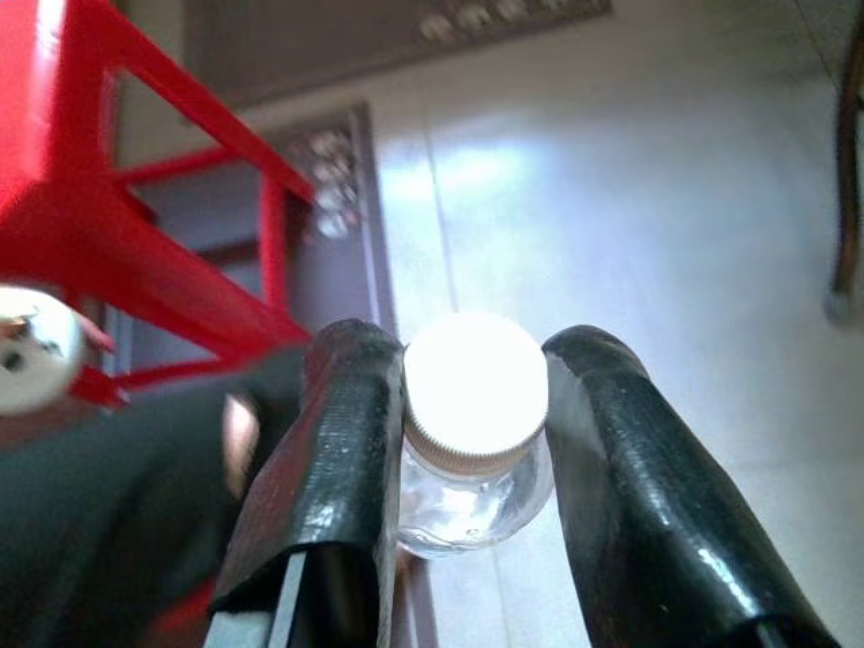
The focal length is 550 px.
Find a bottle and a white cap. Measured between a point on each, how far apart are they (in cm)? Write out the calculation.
Bottle: pixel (475, 451), depth ≈ 8.6 cm
White cap: pixel (475, 370), depth ≈ 9.1 cm
Gap across the image ≈ 1.2 cm
Depth gap = 9.1 - 8.6 = 0.5 cm
Straight-line distance = sqrt(gap across the image^2 + depth gap^2) = sqrt(1.2^2 + 0.5^2) = 1.3 cm
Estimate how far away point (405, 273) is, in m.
0.838
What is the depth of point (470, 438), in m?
0.086
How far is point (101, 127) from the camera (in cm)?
49.5
